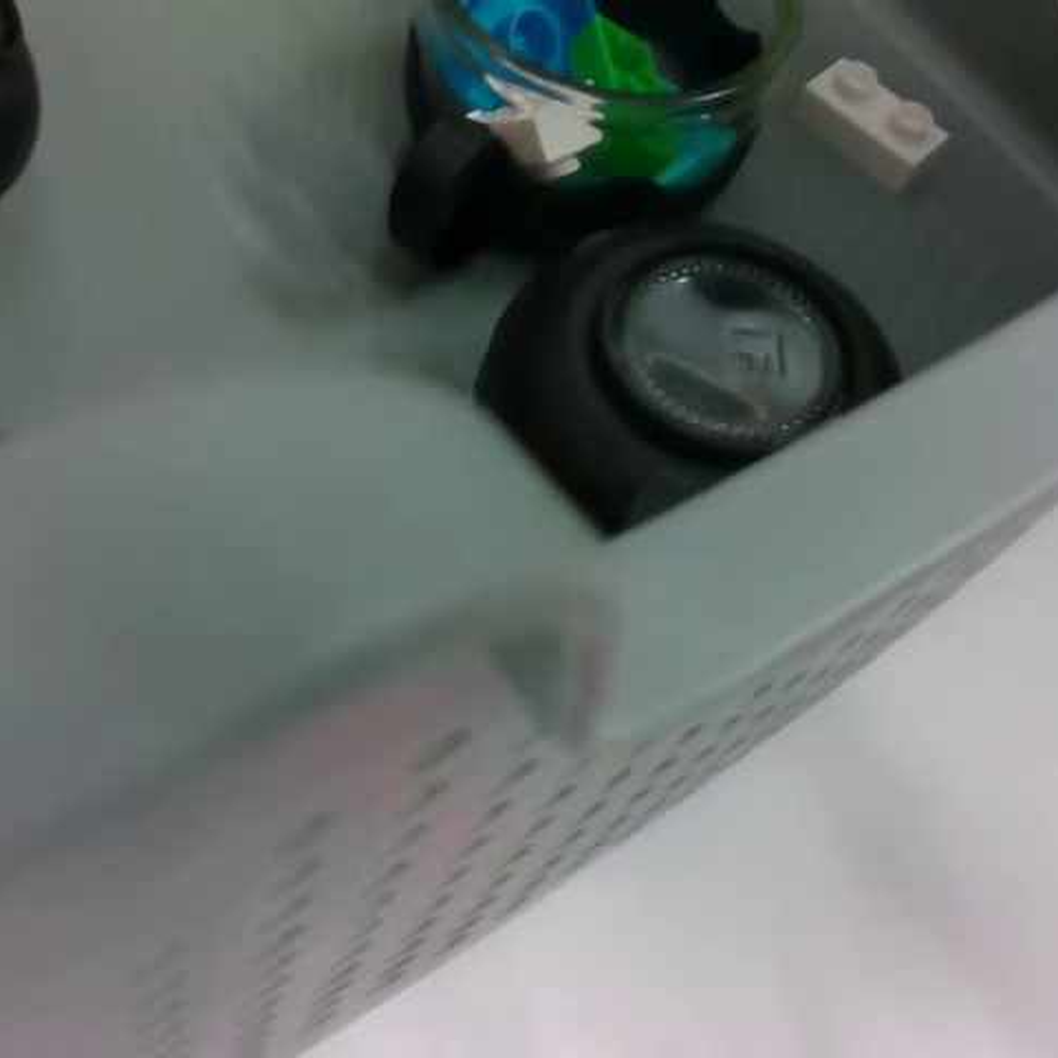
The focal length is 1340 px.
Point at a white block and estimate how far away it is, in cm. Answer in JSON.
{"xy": [873, 117], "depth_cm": 30.4}
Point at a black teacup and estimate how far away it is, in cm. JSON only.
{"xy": [684, 364], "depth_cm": 21.7}
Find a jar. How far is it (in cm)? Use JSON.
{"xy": [607, 80], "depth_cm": 26.7}
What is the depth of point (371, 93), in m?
0.299
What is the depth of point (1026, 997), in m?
0.221
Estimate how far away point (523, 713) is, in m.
0.098
